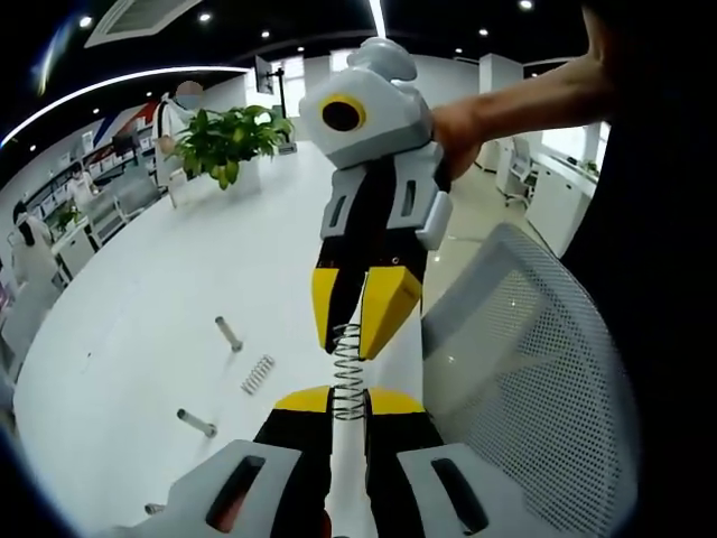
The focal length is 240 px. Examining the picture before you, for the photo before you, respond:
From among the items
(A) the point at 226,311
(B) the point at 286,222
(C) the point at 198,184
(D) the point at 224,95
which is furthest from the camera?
(D) the point at 224,95

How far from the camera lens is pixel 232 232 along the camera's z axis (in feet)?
1.668

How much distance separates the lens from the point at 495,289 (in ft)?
0.708

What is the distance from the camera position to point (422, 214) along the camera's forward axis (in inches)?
4.47

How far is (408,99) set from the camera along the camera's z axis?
0.104 meters

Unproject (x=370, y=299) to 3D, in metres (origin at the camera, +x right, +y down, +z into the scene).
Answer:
(0.008, 0.010, 0.113)

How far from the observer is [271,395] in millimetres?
228

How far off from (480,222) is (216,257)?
2422 millimetres

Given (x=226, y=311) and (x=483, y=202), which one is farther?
(x=483, y=202)

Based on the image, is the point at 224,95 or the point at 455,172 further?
the point at 224,95

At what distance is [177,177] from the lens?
644 millimetres

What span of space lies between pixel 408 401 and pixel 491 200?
11.035ft

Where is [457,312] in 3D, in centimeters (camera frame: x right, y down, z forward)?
(12.5, 3.9, 26.2)

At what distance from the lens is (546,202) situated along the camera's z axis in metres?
1.734

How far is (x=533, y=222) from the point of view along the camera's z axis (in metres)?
2.011

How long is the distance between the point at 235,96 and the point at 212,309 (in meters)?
6.457

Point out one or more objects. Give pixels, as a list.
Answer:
- grey mesh chair (527, 371)
- spring (350, 376)

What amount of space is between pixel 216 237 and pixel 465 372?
0.570m
